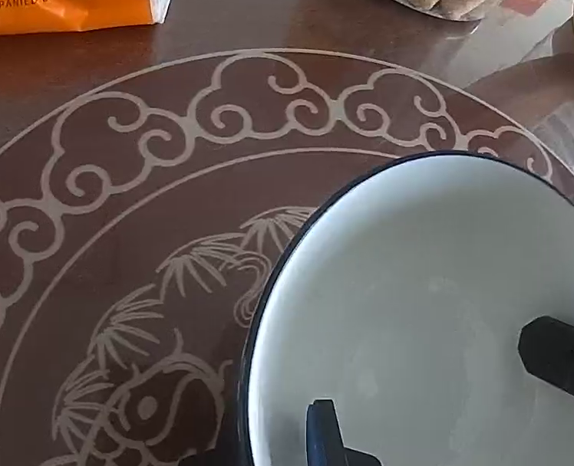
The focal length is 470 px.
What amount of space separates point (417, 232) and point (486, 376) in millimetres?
54

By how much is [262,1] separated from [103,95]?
3.36 inches

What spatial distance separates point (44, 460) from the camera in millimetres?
116

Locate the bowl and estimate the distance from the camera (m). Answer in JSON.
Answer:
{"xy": [432, 336], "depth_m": 0.136}

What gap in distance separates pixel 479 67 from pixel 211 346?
0.188 metres

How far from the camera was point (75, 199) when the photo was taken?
147 millimetres

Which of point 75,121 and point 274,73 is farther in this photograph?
point 274,73

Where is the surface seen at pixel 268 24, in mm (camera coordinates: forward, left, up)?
(193, 7, 92)

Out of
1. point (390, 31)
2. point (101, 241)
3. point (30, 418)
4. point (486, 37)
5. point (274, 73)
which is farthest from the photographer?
point (486, 37)

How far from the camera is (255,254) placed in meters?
0.155

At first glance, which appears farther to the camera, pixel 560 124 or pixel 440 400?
pixel 560 124

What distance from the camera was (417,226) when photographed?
0.409 ft

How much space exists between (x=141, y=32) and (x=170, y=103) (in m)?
0.040

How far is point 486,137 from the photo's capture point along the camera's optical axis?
7.91 inches

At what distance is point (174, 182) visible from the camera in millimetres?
157

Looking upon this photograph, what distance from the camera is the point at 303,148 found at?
0.174 metres

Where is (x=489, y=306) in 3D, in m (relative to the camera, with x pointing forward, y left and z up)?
(0.136, -0.063, -0.022)

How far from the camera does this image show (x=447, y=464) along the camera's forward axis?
129mm
